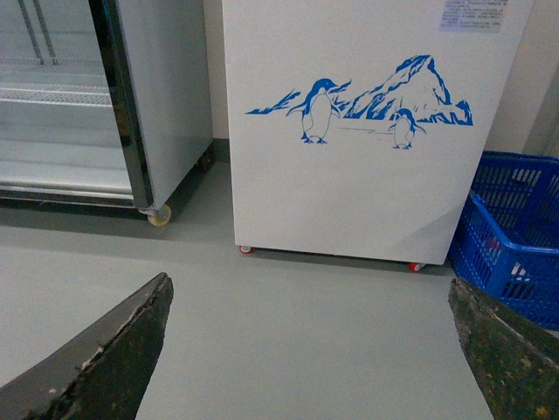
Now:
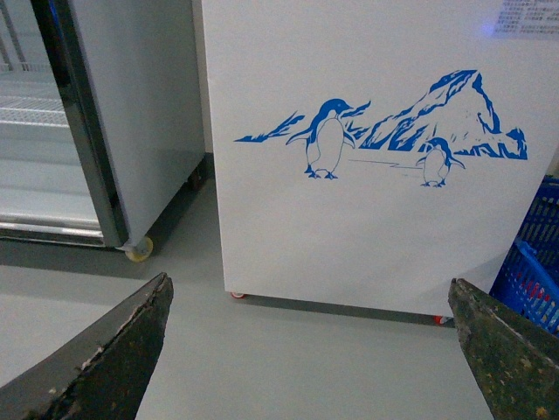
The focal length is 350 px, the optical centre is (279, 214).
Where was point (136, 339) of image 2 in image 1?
on the gripper
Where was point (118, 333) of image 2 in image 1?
on the gripper
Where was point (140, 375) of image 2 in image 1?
on the gripper
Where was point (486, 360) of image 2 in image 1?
on the gripper
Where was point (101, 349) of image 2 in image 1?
on the gripper
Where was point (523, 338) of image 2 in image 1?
on the gripper
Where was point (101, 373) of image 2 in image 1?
on the gripper
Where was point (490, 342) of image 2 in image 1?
on the gripper
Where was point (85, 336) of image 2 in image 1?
on the gripper
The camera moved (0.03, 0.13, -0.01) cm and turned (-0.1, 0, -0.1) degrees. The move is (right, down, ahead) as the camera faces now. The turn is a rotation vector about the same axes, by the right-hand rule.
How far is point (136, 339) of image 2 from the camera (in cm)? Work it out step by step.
Match in image 1: it moves with the camera, so can't triangulate
Depth by eye: about 7.9 cm
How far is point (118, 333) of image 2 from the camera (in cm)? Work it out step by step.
Match in image 1: it moves with the camera, so can't triangulate
Depth by eye: about 7.3 cm
